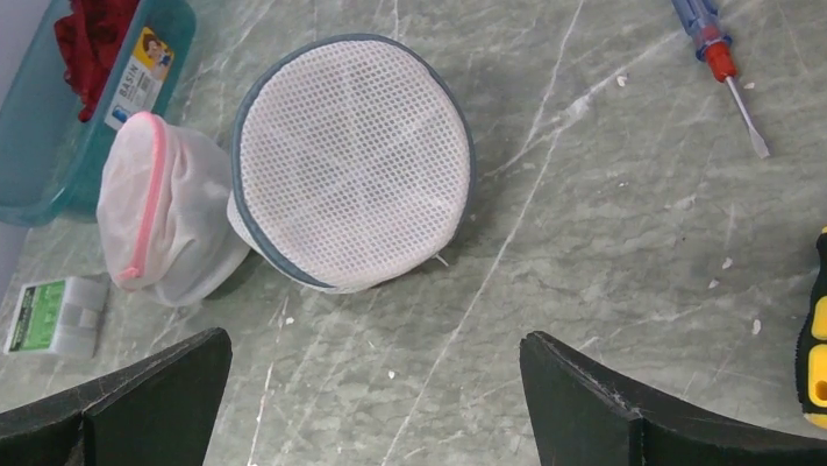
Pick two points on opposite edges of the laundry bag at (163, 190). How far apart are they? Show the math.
Actual span ≈ 16.9 cm
Opposite edges: (147, 112), (187, 304)
Span in the image = sqrt((187 - 147)^2 + (304 - 112)^2) = 196 px
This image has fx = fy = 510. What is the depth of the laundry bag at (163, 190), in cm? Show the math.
Distance = focal length * actual span / span in the image = 510 * 16.9 / 196 = 44.0 cm
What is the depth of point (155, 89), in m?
0.594
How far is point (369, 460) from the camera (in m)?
0.361
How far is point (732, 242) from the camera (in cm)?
29.2
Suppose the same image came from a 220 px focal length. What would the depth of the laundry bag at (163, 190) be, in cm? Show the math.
Distance = focal length * actual span / span in the image = 220 * 16.9 / 196 = 19.0 cm
